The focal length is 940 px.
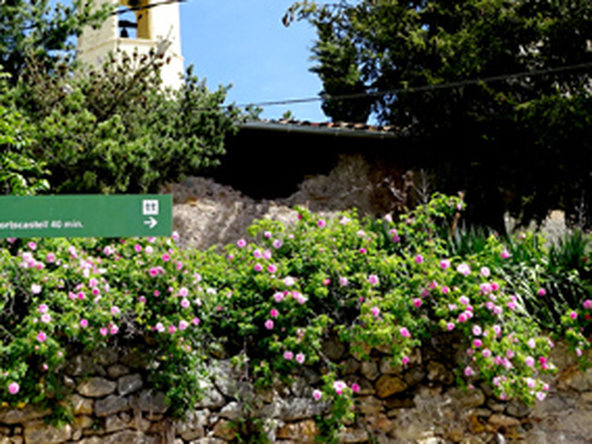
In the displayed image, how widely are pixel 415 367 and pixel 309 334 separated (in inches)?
36.0

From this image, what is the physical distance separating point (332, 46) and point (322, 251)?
5973 mm

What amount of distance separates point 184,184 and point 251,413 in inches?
212

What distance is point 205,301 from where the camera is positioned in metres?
6.49

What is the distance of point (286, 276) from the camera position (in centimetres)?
689

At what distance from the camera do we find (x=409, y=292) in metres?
7.00

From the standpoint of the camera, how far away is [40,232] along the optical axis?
389 centimetres

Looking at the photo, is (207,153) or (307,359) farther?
(207,153)

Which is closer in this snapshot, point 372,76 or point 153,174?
point 153,174

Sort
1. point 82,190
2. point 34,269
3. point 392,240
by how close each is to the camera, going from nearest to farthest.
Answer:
point 34,269 < point 392,240 < point 82,190

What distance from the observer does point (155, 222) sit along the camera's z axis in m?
4.03

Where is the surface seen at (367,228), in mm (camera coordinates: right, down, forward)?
(562, 49, 7615)

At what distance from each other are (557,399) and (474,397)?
2.16 feet

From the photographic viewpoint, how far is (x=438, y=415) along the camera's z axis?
6916 mm

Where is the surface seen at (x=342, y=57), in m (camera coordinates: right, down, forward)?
(0.60, -2.16, 12.47)

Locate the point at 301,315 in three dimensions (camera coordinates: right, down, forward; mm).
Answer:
(30, 666, 6756)

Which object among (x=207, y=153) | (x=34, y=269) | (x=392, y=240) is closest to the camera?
(x=34, y=269)

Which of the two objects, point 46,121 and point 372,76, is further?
point 372,76

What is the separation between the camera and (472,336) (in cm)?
683

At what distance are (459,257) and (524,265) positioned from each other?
53cm

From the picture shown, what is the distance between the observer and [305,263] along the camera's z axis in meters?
6.99

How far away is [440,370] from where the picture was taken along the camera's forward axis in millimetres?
7023

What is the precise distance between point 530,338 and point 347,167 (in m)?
5.85
